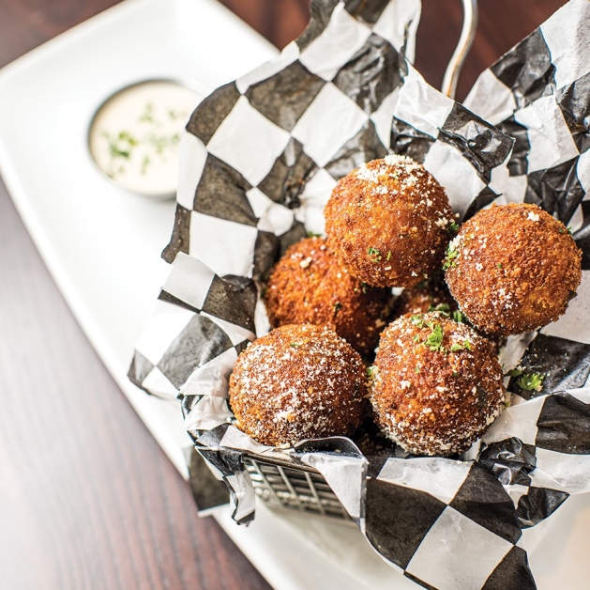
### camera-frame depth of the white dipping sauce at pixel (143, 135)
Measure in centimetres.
43.0cm.

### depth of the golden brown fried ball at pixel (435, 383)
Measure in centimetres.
29.8cm.

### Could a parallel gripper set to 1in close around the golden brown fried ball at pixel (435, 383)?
No.

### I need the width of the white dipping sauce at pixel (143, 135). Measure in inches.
2.0in.

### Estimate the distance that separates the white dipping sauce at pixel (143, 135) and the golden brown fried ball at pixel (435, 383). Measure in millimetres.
201mm.

